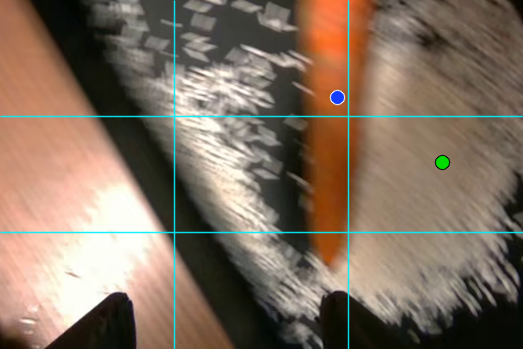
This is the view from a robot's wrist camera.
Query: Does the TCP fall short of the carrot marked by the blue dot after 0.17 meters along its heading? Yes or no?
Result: No.
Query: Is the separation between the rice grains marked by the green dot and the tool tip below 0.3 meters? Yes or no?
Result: Yes.
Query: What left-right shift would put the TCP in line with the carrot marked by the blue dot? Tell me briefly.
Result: Just about 0.053 meters to the right.
